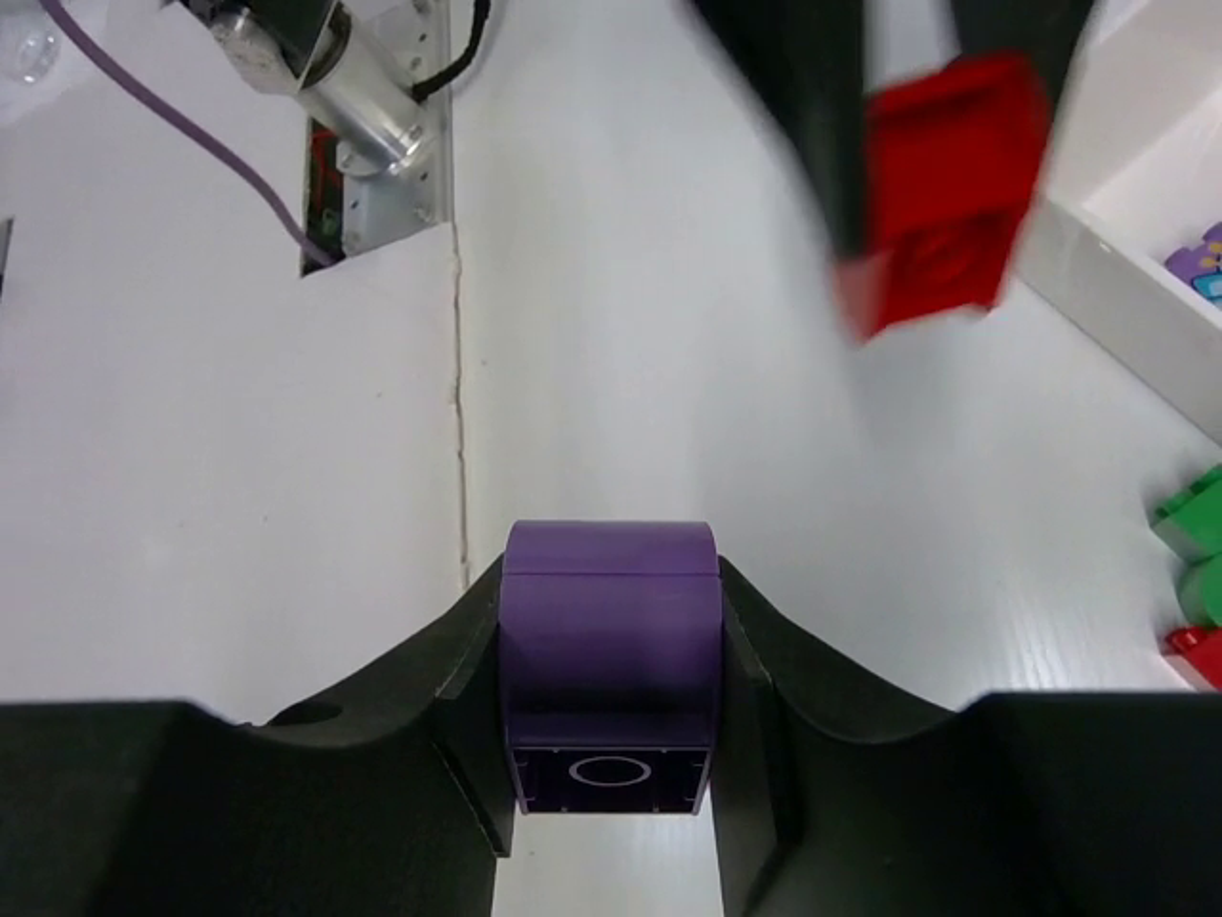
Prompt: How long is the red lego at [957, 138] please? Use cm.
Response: 5 centimetres.

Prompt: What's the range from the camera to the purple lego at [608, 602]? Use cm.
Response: 11 centimetres.

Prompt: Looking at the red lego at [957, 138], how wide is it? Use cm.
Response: 3 centimetres.

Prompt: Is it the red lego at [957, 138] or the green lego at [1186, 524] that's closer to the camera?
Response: The red lego.

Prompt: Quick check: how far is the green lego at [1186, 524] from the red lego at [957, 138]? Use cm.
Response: 20 centimetres.

